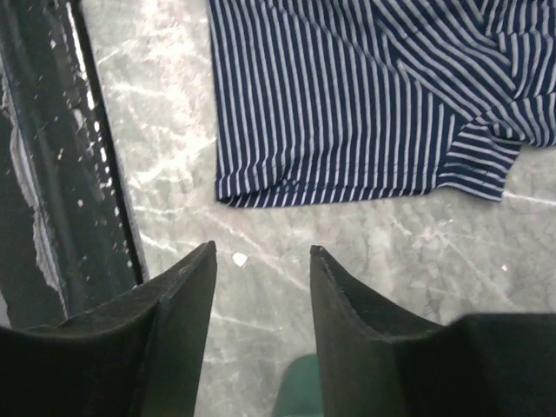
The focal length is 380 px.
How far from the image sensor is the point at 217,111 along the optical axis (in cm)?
26.5

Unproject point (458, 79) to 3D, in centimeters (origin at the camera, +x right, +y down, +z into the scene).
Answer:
(11.6, -8.3, 24.2)

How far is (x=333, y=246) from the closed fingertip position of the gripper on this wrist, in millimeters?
126

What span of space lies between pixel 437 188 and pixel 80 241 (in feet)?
0.866

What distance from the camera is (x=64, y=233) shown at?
0.941 feet

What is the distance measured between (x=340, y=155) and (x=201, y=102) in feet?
0.342

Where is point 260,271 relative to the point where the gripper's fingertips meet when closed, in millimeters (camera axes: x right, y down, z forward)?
(-6, 28, 125)

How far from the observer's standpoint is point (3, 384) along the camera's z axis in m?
0.040

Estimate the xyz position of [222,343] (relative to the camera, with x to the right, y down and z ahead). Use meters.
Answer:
(-0.042, 0.102, 0.284)

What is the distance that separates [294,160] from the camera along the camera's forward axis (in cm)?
26.1

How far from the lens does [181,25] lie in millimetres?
262

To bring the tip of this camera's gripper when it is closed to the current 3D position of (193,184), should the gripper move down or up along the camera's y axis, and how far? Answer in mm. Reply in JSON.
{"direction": "up", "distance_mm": 35}

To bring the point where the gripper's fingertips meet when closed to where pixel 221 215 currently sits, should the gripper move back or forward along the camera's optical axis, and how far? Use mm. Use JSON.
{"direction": "forward", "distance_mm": 124}

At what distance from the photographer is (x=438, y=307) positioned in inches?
10.33

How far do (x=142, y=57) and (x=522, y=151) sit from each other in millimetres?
267

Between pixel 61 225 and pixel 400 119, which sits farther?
pixel 61 225

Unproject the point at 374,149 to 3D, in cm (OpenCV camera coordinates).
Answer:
(6.5, -4.0, 25.4)

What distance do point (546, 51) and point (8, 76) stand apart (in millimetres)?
373

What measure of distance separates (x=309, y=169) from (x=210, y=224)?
0.269 ft

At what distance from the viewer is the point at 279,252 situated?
0.891 feet

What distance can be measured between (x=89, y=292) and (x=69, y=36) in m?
0.192

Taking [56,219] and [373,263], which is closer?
[373,263]

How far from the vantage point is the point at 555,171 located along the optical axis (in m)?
0.244

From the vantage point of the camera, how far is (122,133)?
27.6 cm

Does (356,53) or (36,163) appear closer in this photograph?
(356,53)
